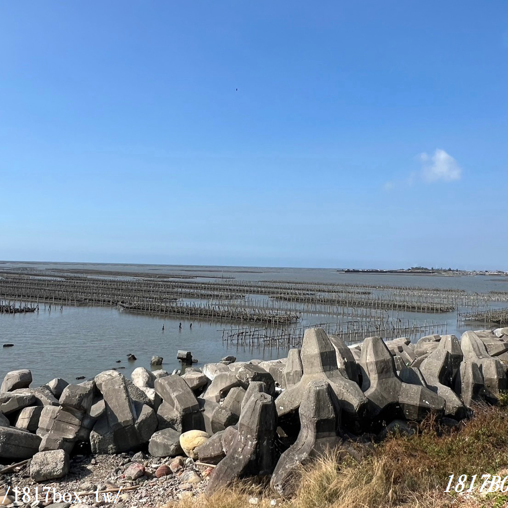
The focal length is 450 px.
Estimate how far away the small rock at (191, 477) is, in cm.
659.8
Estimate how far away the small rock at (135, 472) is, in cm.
694.1
